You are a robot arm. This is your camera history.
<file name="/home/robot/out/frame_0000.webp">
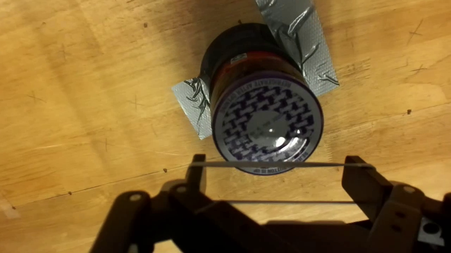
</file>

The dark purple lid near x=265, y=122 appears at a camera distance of 16 cm.
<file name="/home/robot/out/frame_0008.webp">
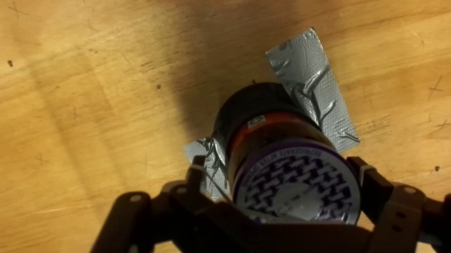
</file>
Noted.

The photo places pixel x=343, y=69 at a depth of 24 cm.
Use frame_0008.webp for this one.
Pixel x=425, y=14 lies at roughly 23 cm from the camera.
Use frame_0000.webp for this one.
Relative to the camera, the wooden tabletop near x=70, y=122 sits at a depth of 30 cm.
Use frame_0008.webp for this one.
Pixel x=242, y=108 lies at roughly 22 cm from the camera.
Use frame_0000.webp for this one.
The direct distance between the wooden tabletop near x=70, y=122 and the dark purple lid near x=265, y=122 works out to 25 cm.
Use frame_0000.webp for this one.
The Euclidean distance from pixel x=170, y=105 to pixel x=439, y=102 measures 29 cm.
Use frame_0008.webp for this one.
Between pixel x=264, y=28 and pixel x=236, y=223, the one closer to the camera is pixel x=236, y=223.
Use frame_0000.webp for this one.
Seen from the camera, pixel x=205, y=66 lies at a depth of 26 cm.
